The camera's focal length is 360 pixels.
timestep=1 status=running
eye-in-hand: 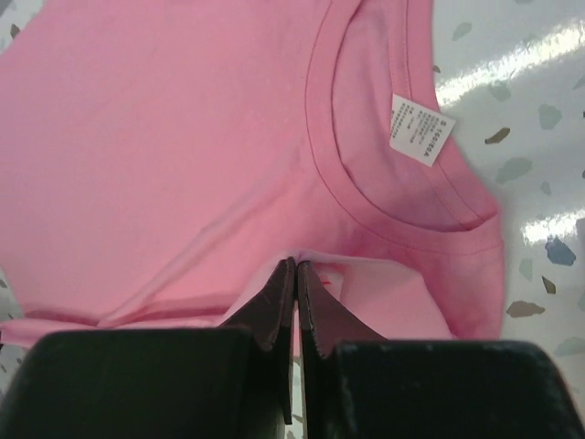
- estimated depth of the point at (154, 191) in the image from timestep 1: 0.345 meters
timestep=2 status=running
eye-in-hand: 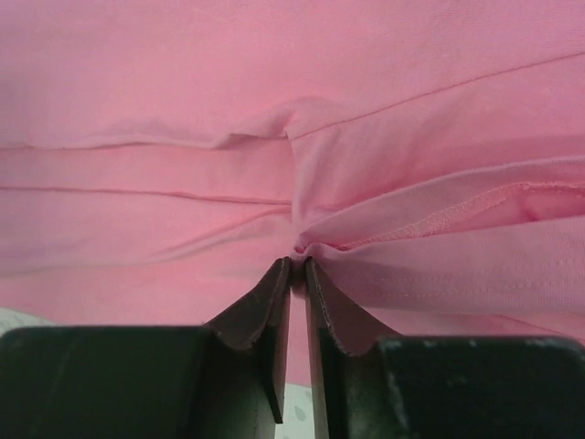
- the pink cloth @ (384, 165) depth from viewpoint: 0.147 meters
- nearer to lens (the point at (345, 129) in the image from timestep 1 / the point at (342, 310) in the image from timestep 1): the point at (342, 310) in the image from timestep 1
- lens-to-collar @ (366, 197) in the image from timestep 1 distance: 0.257 meters
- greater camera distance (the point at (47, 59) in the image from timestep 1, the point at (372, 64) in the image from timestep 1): the point at (47, 59) in the image from timestep 1
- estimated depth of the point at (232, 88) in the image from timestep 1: 0.278 meters
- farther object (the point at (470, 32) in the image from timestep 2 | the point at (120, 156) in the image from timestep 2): the point at (120, 156) in the image from timestep 2
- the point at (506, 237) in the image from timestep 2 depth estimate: 0.132 meters
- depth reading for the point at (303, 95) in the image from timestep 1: 0.256 meters
